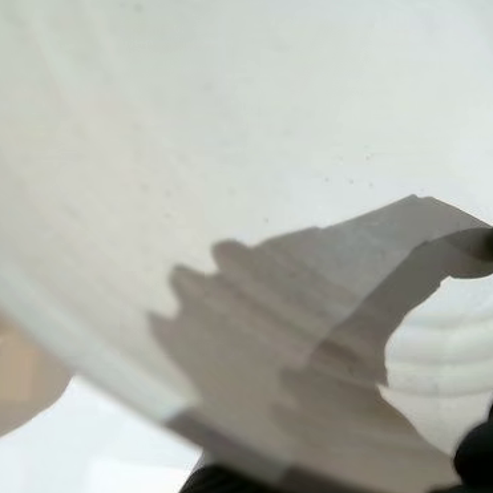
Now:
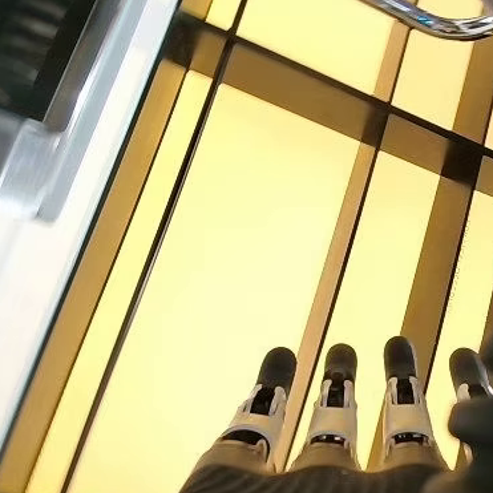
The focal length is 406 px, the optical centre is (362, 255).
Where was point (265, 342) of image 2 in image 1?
[459, 285]
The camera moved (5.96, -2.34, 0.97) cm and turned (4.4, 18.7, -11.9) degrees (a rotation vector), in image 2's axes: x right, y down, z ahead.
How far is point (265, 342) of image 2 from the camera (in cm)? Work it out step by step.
Same point in image 1: (459, 285)
Lens distortion: small
Without the rotation = (459, 285) rotated by (-4.4, -18.7, 11.9) degrees = (314, 321)
Parallax in x = 314 - 265 = 49 px
Pixels from centre = 314 - 362 = -48 px
Depth = (focal length * move right - pixels from centre * move ahead) / parallax = (406 * 5.96 - (-48) * 0.97) / 49 = (2419.76 - (-46.56)) / 49 = 2466.32 / 49 = 50.3 cm
